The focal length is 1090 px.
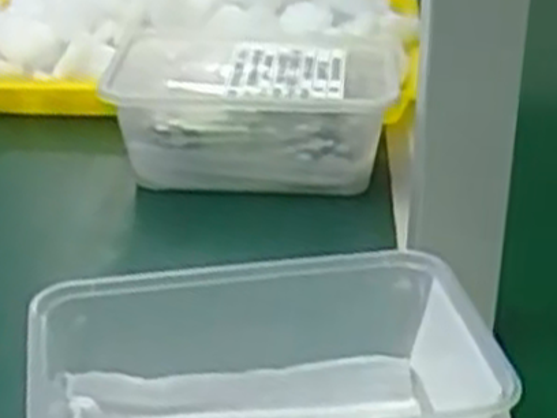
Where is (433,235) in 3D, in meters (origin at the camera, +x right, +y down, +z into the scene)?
(0.072, 0.012, 0.505)

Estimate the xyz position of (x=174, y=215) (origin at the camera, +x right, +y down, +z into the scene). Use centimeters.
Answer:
(-5.9, 0.4, 62.2)

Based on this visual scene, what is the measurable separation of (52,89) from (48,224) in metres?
0.131

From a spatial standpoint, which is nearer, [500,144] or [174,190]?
[500,144]

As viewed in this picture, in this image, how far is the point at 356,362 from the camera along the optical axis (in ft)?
1.531

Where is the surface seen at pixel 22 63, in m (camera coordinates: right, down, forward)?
(-0.166, -0.094, 0.730)

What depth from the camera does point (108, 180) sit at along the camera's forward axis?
64.3 cm

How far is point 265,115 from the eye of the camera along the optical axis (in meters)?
0.610

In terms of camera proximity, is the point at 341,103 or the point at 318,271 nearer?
the point at 318,271

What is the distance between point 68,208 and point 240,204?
97 mm

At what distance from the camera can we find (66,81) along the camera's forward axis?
702 millimetres

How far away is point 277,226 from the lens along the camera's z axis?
63.8cm

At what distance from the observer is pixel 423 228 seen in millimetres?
500

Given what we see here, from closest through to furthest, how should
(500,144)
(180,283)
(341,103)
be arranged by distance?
(500,144), (180,283), (341,103)

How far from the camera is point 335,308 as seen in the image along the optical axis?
45.7 centimetres

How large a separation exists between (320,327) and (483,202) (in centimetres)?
8.7

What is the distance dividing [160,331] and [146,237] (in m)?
0.157

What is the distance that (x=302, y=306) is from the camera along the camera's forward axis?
45.4cm

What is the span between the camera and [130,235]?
592mm

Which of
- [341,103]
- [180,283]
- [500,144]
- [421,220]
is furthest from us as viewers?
[341,103]

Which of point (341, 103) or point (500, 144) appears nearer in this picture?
point (500, 144)

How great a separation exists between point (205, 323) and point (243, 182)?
0.630 feet

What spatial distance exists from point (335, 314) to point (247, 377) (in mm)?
46
